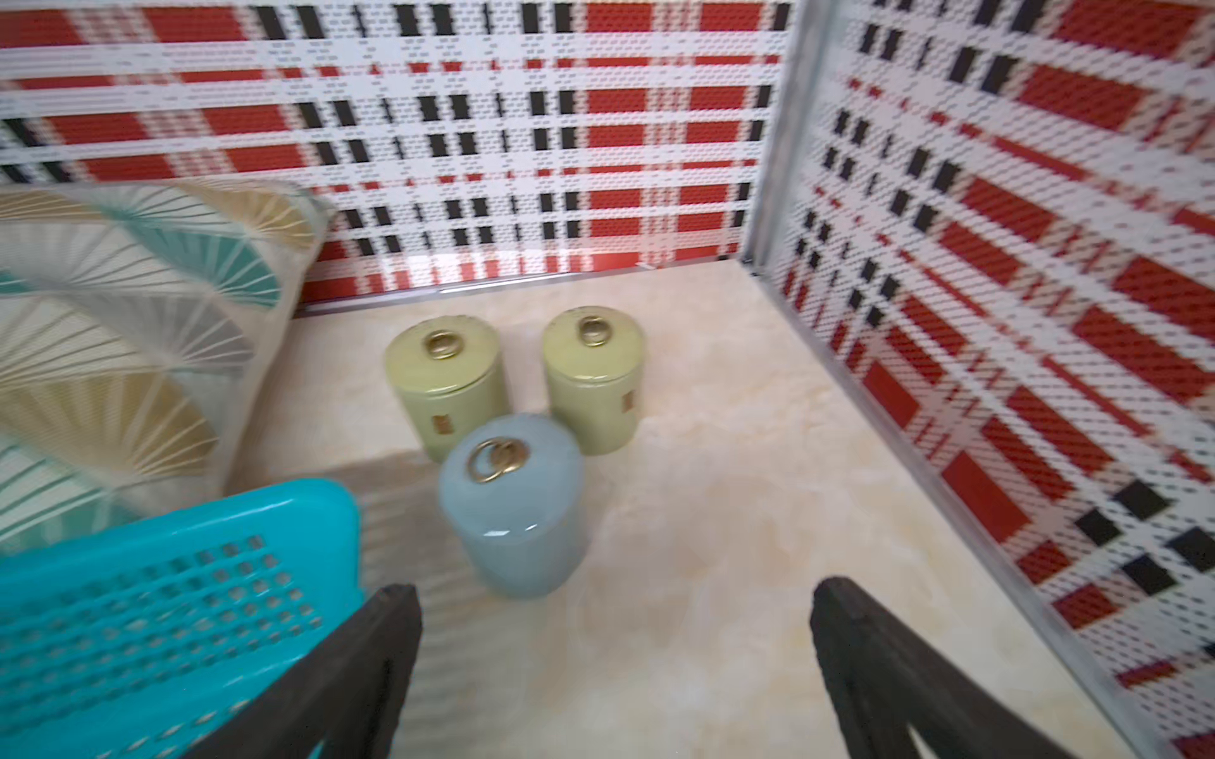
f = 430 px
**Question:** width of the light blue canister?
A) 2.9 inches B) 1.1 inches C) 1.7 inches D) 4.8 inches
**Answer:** A)

